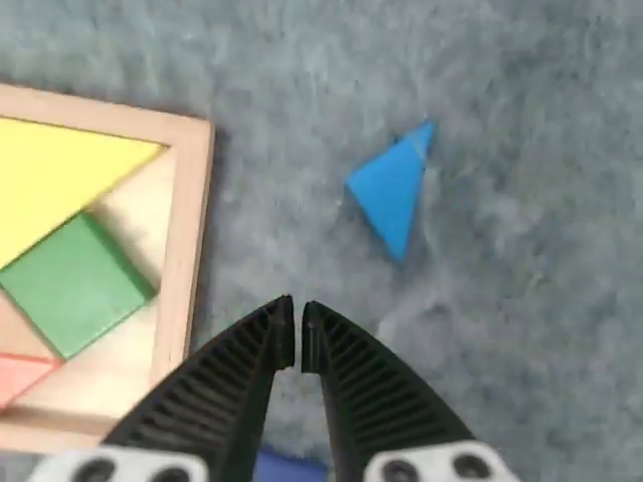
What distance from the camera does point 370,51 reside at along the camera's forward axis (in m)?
0.155

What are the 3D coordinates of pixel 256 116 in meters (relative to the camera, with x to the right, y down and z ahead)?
(-0.020, -0.041, 0.157)

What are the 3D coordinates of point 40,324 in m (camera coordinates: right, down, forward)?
(-0.096, 0.031, 0.159)

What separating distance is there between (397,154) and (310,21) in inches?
2.08

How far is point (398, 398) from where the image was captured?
92 millimetres

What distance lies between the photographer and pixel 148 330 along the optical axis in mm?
165

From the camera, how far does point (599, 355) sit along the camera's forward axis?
0.172 meters

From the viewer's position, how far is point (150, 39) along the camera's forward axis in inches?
6.00

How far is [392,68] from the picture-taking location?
0.511 ft

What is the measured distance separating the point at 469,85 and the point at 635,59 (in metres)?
0.059

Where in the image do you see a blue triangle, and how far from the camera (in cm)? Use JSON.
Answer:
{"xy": [392, 188], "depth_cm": 15.4}

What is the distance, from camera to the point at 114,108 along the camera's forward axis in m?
0.149

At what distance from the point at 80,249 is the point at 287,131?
8.1 cm

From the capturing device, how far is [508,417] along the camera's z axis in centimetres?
17.5

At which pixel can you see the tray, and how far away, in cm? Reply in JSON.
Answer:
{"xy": [188, 231], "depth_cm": 15.6}
